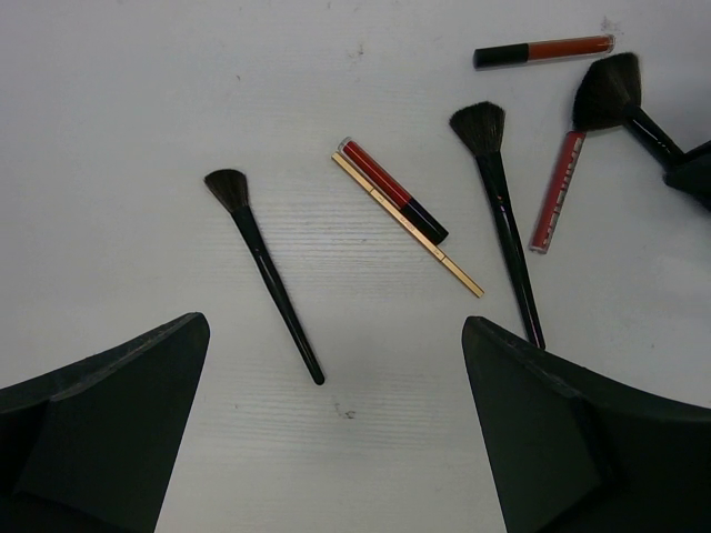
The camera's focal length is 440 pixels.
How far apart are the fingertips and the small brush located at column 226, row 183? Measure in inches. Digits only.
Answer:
8.1
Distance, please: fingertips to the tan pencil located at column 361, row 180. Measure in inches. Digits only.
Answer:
7.6
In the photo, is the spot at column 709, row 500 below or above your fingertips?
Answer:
below
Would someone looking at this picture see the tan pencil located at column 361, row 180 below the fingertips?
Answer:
no
